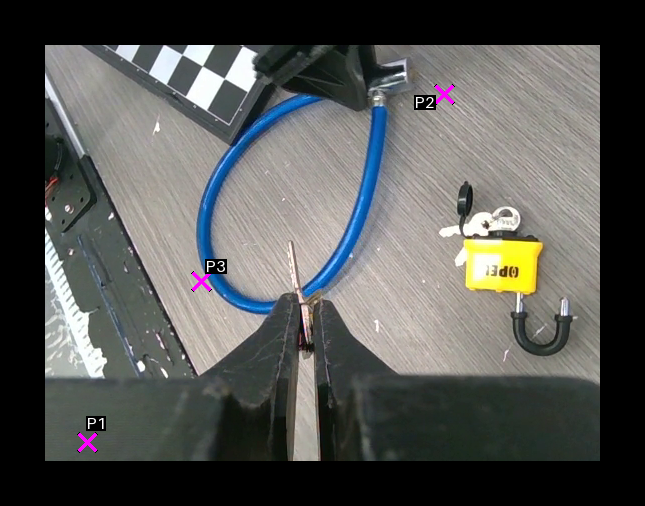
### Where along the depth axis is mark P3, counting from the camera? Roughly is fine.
Mark P3 appears at a camera distance of 43 centimeters.

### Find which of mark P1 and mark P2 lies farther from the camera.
Of mark P1 and mark P2, the one with the larger depth is mark P2.

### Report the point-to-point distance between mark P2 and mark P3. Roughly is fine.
The distance separating mark P2 and mark P3 is roughly 28 centimeters.

